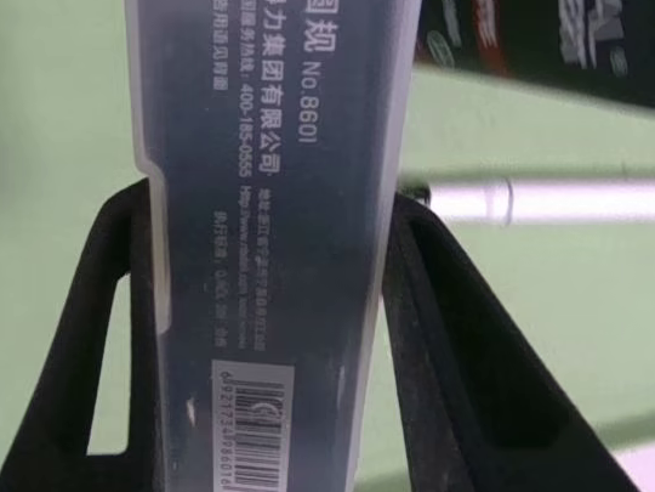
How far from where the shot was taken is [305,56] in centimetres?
11.6

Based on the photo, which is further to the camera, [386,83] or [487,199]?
[487,199]

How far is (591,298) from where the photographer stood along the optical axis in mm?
343

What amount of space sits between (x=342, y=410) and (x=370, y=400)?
16.8cm

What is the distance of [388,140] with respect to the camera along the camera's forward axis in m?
0.125

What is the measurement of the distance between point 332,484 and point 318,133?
7.4 centimetres

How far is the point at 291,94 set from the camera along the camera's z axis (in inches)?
4.70

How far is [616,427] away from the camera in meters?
0.360

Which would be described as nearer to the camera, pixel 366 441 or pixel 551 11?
pixel 551 11

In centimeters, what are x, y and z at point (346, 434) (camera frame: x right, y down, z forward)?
(0.3, 3.6, 15.3)

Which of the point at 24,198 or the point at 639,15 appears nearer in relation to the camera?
the point at 639,15

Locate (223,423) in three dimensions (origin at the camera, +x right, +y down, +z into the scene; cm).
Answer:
(-2.0, 3.4, 15.1)

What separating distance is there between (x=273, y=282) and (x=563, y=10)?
11.0 cm

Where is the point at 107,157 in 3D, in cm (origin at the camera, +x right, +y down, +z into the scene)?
(-7.6, -3.1, 26.2)

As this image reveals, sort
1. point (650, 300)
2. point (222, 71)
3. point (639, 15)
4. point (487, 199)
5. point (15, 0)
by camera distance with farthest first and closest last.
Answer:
point (650, 300) → point (487, 199) → point (15, 0) → point (639, 15) → point (222, 71)

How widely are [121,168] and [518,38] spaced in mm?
134

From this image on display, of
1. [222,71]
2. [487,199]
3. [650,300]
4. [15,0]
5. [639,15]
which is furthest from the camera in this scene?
[650,300]

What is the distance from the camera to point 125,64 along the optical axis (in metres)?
0.260

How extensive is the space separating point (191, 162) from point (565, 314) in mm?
250

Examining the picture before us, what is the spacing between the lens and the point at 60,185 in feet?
0.845

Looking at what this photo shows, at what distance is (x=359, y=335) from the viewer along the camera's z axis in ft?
0.467

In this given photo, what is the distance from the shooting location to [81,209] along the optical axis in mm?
262

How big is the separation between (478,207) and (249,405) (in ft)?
0.574
